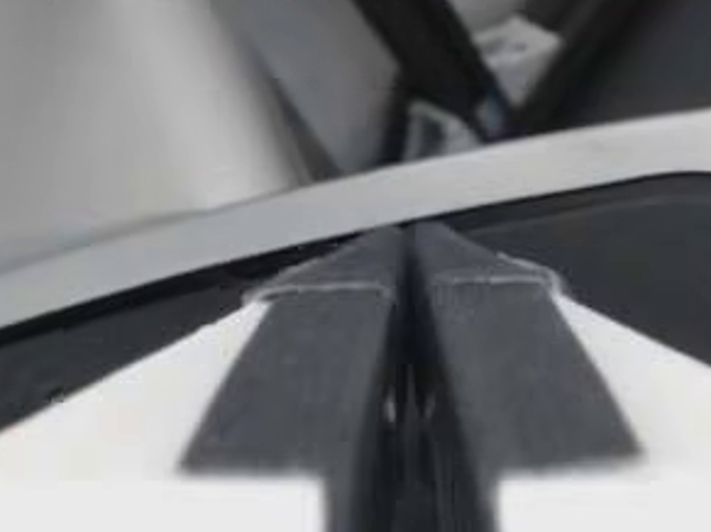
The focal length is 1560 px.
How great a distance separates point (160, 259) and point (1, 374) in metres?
0.02

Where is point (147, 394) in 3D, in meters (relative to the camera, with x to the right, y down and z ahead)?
(-0.011, 0.007, 0.082)

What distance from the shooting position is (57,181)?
22.7 centimetres

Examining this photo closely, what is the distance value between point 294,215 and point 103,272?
2.6cm

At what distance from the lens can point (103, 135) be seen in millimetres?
233

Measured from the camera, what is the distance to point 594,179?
19.2cm

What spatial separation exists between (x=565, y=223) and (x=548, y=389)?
11.0 cm

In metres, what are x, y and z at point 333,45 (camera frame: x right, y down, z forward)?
(-0.006, -0.064, 0.452)

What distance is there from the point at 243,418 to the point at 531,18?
0.44 metres

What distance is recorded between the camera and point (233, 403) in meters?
0.08

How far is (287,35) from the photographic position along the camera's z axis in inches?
17.22

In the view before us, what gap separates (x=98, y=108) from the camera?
0.776 feet

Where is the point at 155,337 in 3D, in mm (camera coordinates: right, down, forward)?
(-25, 9, 195)

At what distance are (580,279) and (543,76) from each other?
31.0 centimetres

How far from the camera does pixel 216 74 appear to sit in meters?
0.25

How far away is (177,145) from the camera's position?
0.23m

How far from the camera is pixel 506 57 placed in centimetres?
48.4

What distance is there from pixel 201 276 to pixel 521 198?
0.04m
